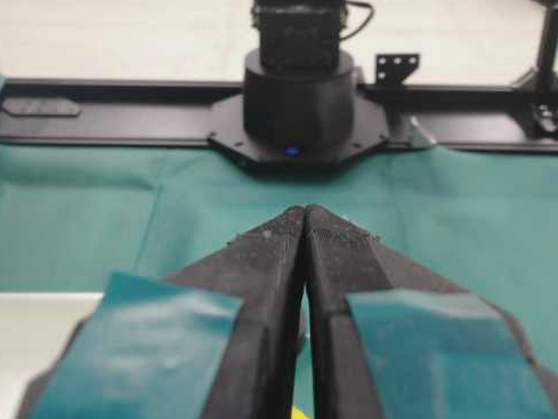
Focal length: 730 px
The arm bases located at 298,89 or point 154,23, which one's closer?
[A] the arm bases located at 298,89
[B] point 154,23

A

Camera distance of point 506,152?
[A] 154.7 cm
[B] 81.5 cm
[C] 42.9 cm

B

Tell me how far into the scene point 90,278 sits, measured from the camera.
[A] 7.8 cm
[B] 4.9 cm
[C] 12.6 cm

C

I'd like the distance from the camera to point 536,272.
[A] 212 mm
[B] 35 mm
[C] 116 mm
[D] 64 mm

C

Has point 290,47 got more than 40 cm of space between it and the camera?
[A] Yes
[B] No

A

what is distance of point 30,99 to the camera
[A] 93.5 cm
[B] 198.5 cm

A

